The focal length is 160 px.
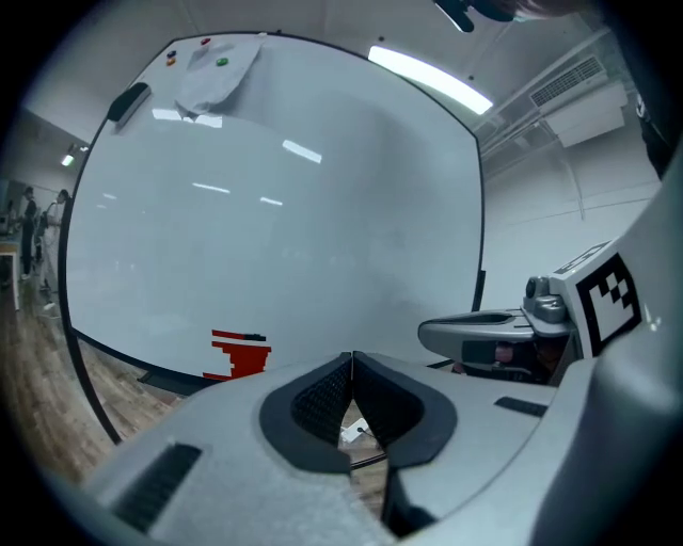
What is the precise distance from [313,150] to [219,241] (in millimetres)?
228

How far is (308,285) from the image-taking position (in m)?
0.272

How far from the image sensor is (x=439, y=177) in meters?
0.361

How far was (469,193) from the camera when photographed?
0.414 metres

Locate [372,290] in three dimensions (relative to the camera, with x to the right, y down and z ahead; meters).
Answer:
(0.054, 0.035, 0.316)

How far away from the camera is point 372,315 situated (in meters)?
0.321

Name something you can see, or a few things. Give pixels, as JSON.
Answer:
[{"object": "black eraser", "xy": [128, 101]}]

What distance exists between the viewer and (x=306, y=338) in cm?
27.7

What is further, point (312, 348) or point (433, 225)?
point (433, 225)

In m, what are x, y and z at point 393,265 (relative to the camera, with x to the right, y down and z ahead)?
(0.099, -0.017, 0.328)

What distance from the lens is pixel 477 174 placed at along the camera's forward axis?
1.424ft

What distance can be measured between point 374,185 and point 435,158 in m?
0.244

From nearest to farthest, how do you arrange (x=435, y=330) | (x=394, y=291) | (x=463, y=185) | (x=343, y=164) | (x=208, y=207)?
(x=435, y=330), (x=208, y=207), (x=343, y=164), (x=394, y=291), (x=463, y=185)

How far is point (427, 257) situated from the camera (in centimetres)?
36.1

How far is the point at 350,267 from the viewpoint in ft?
0.970

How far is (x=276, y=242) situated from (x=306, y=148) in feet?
0.599

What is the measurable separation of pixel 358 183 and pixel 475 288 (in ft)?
1.631

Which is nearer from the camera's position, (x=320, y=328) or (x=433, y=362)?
(x=320, y=328)
